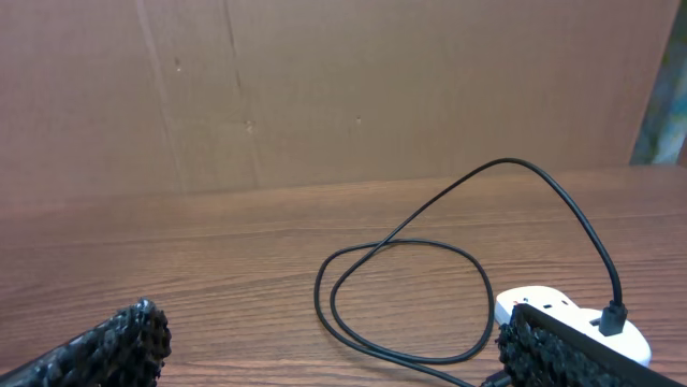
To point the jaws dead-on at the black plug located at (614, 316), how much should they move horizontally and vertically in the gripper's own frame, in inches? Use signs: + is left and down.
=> (-7.2, 4.0)
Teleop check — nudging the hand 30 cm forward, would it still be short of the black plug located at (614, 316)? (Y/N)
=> N
